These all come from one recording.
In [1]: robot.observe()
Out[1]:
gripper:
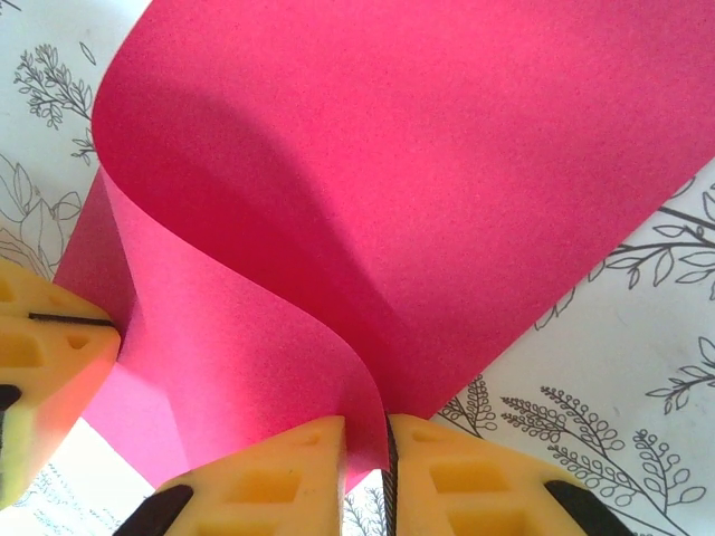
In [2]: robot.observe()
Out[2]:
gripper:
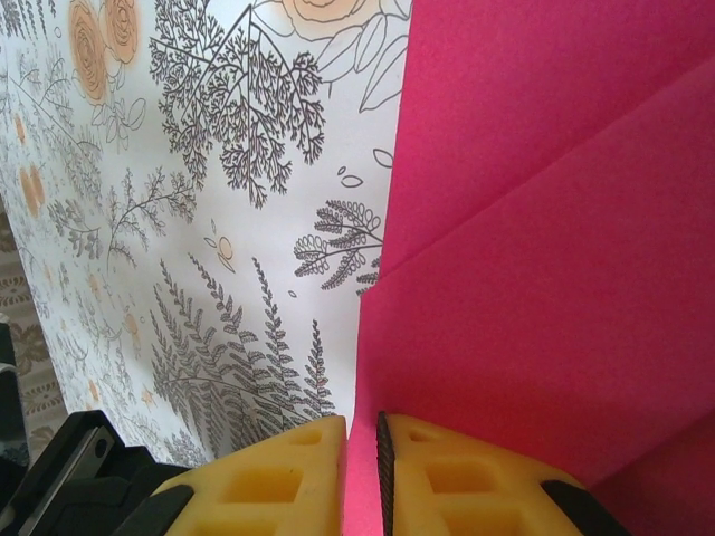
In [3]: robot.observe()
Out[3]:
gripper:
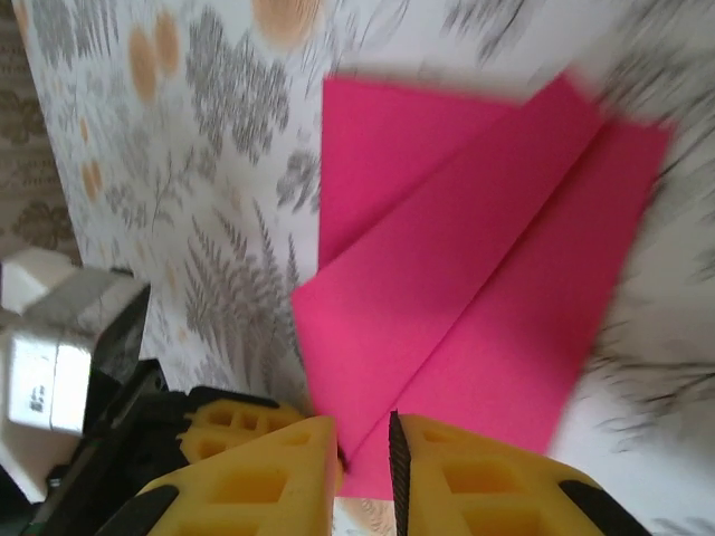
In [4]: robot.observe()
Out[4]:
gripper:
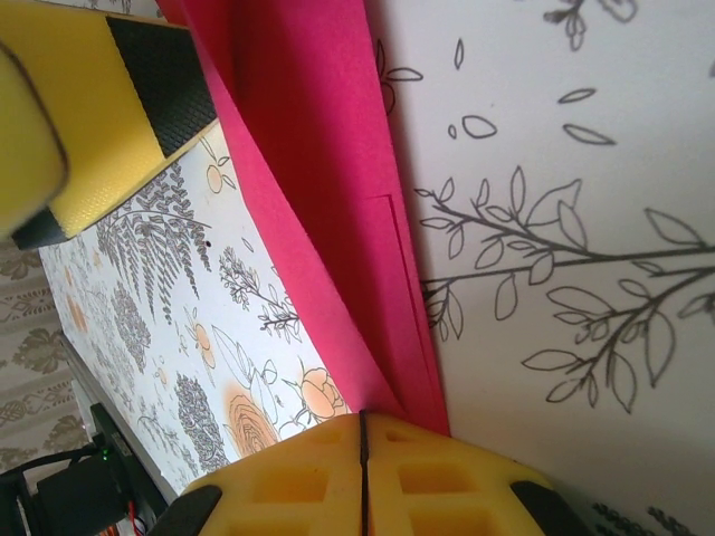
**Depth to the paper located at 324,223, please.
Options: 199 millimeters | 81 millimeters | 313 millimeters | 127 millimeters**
81 millimeters

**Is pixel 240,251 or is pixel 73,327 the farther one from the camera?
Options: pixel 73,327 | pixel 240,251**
pixel 73,327

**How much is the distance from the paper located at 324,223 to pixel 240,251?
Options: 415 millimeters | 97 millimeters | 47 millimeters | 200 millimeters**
47 millimeters

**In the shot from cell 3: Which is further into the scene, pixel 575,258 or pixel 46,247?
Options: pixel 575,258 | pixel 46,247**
pixel 46,247

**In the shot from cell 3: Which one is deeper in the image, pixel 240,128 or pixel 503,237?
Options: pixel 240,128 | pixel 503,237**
pixel 240,128

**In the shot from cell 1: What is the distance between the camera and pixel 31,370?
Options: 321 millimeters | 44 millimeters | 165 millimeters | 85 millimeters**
85 millimeters

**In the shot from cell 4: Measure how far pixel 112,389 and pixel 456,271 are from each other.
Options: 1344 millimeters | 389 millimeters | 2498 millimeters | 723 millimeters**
389 millimeters

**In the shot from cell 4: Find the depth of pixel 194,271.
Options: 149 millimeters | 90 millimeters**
149 millimeters

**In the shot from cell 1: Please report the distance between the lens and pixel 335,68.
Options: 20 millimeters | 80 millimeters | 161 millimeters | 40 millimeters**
80 millimeters

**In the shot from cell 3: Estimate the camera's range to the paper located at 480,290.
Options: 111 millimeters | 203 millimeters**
111 millimeters

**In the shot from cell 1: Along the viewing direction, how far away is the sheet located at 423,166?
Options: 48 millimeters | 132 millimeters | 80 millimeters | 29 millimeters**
80 millimeters

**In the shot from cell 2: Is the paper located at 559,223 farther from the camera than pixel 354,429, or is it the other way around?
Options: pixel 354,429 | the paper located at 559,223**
pixel 354,429

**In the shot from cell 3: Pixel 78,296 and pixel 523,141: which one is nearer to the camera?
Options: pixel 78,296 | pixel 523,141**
pixel 523,141

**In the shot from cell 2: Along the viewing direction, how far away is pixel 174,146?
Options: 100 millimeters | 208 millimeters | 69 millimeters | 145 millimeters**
145 millimeters

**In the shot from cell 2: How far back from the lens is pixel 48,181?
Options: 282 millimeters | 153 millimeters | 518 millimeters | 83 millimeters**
282 millimeters

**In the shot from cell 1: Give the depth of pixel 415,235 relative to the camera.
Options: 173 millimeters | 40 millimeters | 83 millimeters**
83 millimeters

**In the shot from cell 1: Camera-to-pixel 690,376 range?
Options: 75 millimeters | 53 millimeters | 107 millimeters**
75 millimeters

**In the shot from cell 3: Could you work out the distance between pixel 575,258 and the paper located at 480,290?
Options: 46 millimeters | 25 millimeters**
25 millimeters

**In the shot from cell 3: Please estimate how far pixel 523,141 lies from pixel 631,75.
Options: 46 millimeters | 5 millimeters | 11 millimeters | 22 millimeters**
22 millimeters

